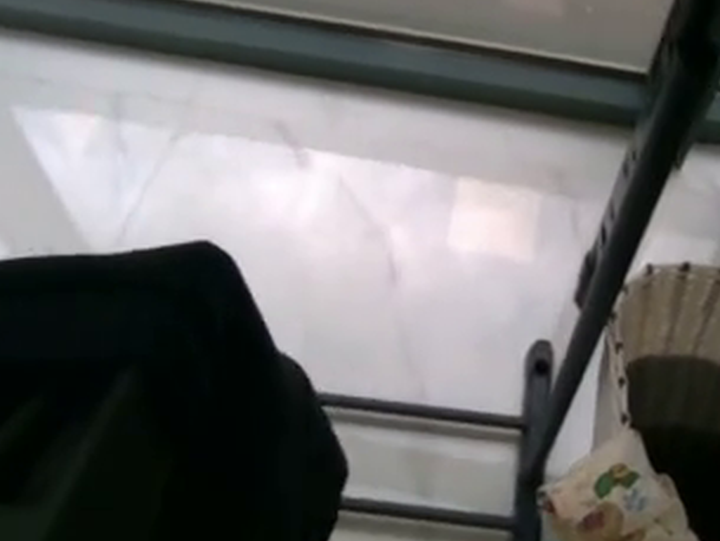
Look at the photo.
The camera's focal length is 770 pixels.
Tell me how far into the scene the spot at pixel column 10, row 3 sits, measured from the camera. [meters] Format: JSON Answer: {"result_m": 1.403}
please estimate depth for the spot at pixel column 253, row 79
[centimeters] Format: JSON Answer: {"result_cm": 138.6}
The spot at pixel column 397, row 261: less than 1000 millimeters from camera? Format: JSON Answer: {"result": false}
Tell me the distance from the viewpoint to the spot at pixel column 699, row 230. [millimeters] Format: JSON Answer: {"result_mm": 1299}
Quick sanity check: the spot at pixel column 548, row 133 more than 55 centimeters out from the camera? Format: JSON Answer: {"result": true}
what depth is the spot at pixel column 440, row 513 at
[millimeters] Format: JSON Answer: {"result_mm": 1008}
